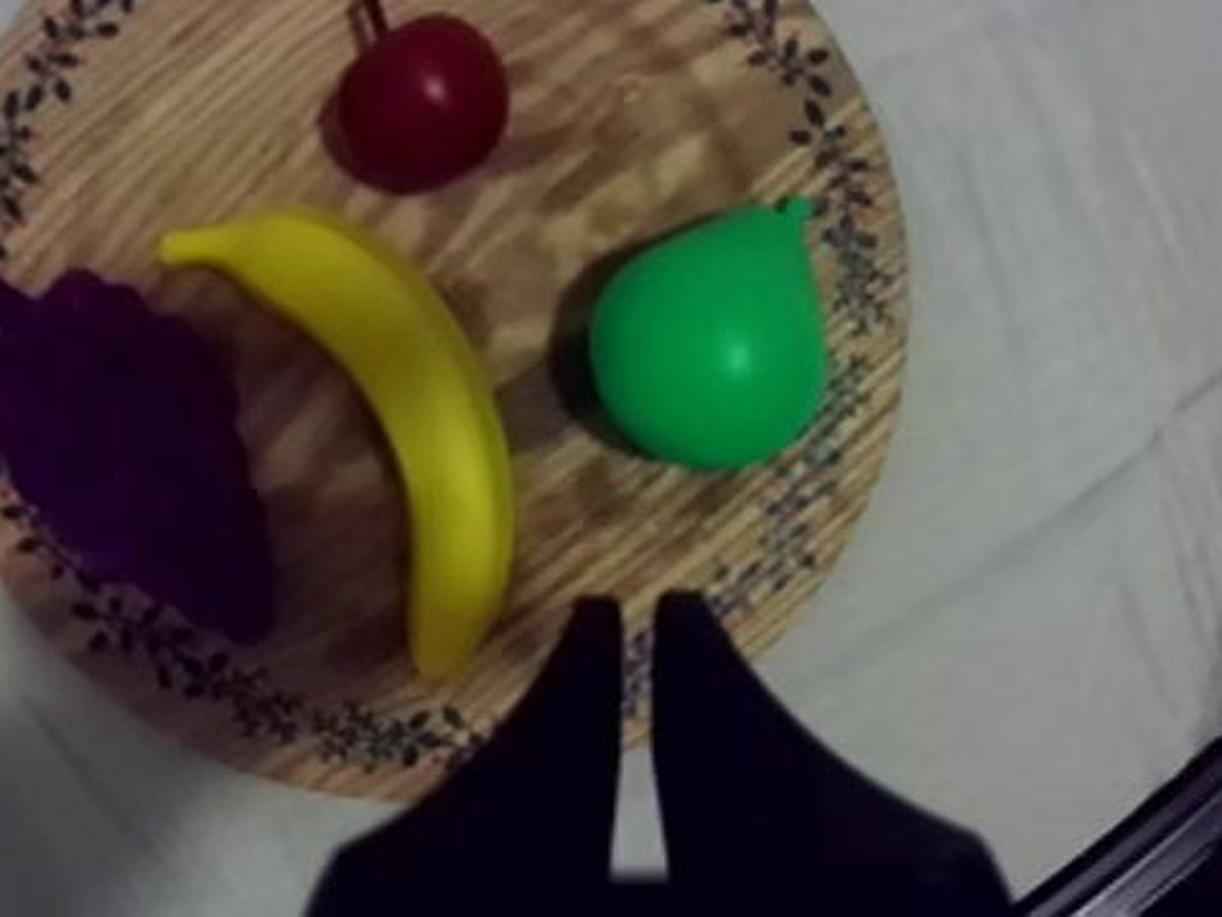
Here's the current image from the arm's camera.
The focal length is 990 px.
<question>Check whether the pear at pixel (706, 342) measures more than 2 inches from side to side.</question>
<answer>Yes.</answer>
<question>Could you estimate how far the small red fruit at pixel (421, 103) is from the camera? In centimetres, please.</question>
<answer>25 centimetres.</answer>
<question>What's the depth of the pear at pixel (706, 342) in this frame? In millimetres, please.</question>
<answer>260 millimetres.</answer>
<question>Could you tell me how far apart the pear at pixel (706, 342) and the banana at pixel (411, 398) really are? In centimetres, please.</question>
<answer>8 centimetres.</answer>
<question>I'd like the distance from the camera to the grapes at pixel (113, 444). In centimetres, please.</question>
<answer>23 centimetres.</answer>
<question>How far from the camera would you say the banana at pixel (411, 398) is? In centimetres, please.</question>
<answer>27 centimetres.</answer>
